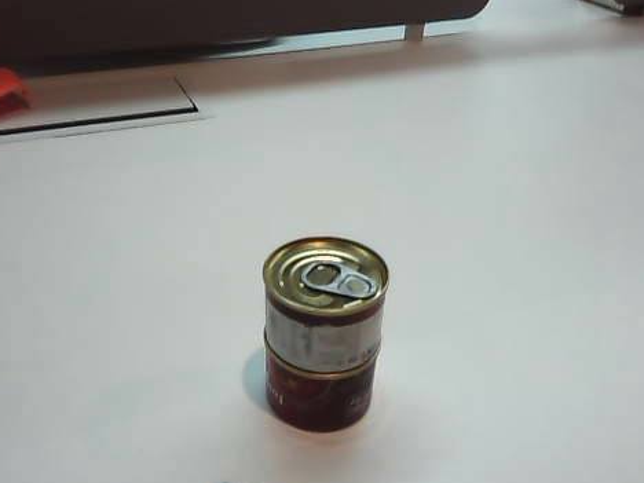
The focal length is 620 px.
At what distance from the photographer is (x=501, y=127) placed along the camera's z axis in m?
0.58

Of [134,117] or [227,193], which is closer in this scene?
[227,193]

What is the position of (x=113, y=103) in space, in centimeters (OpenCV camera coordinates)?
(-19.8, -13.0, 59.1)

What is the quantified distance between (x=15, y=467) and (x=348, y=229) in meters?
0.25

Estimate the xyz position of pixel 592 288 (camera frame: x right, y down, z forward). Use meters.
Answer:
(0.164, 0.029, 0.386)

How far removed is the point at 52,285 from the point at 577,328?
0.992ft

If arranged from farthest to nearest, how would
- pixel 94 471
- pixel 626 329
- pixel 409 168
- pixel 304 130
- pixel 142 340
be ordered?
1. pixel 304 130
2. pixel 409 168
3. pixel 626 329
4. pixel 142 340
5. pixel 94 471

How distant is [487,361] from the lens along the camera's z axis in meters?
0.33

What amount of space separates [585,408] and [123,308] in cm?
24.7

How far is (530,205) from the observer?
0.47 m

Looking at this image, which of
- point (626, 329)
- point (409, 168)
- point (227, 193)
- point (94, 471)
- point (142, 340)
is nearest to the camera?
point (94, 471)

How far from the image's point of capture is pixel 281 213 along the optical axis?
1.449ft

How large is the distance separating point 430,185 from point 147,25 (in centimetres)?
35.4

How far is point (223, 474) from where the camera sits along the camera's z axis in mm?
263

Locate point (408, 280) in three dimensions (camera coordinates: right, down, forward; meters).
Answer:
(0.053, 0.024, 0.384)

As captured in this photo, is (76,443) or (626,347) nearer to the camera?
(76,443)

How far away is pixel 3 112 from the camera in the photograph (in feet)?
1.85

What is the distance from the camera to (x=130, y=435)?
27.7cm

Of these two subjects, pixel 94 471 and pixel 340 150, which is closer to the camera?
pixel 94 471

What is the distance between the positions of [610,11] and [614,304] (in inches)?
28.52

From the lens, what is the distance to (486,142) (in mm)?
556

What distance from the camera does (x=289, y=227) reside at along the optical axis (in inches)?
16.86

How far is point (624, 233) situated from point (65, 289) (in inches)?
14.48
